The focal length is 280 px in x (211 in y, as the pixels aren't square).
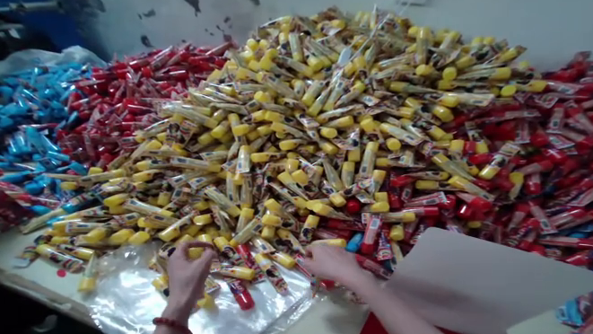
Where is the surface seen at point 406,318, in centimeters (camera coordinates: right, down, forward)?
(12.9, 23.3, 29.0)

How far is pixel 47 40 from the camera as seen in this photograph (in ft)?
4.533

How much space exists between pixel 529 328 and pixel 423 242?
0.406 m

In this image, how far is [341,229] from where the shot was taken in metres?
0.603

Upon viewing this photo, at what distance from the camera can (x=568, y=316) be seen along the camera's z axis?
1.530 feet

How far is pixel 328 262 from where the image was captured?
0.388 m

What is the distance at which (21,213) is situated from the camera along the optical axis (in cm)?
67.3

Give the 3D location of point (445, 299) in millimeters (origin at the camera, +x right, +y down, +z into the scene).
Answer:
(204, 238, 345)

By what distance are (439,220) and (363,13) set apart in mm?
824

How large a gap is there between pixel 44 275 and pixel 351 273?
24.47 inches

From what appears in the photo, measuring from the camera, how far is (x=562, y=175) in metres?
0.686

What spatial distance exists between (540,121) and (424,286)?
688mm

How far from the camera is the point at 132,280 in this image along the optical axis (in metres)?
0.491

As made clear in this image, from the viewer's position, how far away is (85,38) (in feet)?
4.787

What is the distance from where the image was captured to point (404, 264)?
348 millimetres

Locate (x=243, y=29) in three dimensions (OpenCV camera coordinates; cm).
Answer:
(-20.1, -66.0, 121.7)
